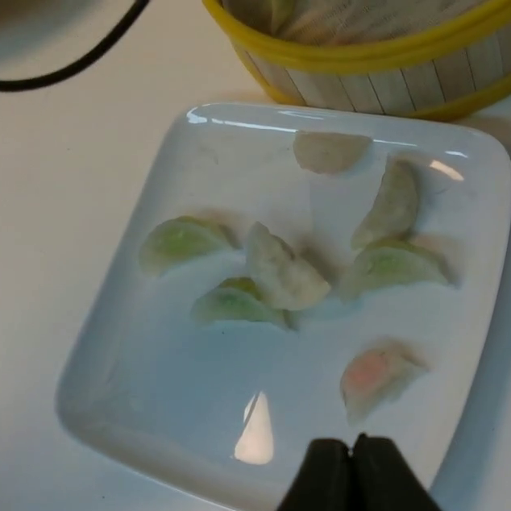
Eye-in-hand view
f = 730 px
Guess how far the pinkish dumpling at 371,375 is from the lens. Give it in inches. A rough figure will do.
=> 15 inches
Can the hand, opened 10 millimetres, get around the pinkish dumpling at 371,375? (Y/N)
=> N
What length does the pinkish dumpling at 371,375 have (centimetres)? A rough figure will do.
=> 4 centimetres
